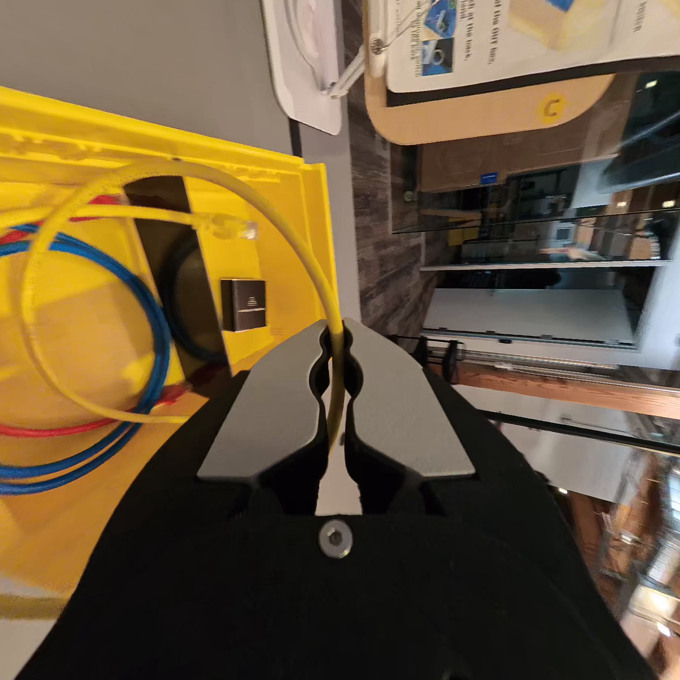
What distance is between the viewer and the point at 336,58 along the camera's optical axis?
445mm

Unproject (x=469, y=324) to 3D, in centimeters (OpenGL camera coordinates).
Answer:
(187.1, 21.8, -412.3)

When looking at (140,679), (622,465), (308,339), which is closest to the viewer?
(140,679)

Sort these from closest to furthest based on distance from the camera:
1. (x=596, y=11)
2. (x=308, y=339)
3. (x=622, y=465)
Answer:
1. (x=308, y=339)
2. (x=596, y=11)
3. (x=622, y=465)

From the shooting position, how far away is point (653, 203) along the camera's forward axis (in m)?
3.359

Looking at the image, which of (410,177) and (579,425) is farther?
(579,425)

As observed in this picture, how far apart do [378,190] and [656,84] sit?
5.046 meters

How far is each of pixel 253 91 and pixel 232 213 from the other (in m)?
0.142

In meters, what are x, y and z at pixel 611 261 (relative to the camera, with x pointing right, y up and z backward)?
(2.806, 0.811, -2.949)

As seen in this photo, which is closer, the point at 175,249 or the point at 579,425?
the point at 175,249

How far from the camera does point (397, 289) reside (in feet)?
10.266

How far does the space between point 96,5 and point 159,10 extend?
0.054 meters

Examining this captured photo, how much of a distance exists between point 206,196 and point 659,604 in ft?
17.726

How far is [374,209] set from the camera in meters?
2.372

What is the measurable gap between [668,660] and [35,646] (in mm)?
6654

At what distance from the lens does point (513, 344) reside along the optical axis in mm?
3771

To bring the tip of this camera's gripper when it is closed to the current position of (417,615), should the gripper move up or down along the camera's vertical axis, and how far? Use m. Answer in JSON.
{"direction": "down", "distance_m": 0.047}

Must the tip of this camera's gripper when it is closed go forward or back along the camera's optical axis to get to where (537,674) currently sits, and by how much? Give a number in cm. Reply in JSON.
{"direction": "back", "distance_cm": 10.8}

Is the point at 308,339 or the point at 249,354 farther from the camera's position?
the point at 249,354

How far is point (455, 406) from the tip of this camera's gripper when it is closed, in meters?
0.076

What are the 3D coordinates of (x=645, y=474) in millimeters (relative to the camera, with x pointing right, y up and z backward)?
(4034, -1770, -3768)

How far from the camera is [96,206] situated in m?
0.180

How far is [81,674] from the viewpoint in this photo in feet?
0.122

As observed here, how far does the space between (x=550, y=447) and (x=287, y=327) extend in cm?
577.8

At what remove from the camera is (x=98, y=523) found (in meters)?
0.167

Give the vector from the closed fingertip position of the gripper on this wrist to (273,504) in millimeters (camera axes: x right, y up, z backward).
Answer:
(-12, -41, 87)

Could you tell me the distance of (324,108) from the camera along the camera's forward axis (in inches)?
17.06
